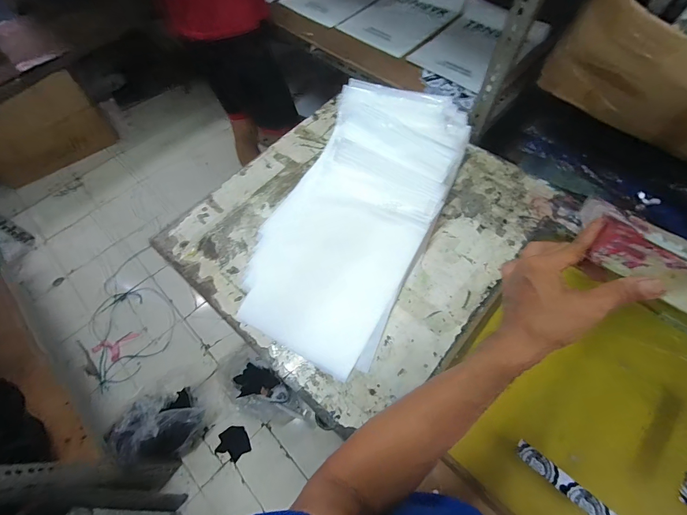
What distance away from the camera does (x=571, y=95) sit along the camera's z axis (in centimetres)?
74.0

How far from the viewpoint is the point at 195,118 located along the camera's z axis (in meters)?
2.012

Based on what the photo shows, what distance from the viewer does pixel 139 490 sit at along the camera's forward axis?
1.014 meters

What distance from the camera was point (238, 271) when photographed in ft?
2.294

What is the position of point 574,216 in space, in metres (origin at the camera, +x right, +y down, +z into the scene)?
(0.494, -0.087, 0.711)

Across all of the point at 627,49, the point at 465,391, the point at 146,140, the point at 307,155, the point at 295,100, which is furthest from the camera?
the point at 146,140

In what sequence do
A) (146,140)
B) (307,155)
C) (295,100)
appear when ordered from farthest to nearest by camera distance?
(146,140) → (295,100) → (307,155)

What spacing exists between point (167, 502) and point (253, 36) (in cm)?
152.8

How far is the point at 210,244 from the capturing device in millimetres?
734

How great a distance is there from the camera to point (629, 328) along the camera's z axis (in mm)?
638

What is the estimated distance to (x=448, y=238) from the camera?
719mm

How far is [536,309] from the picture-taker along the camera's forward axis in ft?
1.011

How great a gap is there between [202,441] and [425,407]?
1.210m

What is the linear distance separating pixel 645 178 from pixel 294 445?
4.410 feet

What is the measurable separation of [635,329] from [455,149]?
0.496 meters

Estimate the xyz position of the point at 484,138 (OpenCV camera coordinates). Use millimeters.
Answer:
(443, -376, 1046)

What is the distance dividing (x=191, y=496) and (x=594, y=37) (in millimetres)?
1671

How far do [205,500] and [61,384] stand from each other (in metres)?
0.623

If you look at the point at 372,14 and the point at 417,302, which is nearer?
the point at 417,302

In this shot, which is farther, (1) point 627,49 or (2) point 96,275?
(2) point 96,275

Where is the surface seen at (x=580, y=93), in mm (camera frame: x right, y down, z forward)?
(515, -356, 721)

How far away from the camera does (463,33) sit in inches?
36.90

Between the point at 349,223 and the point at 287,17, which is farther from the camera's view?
the point at 287,17
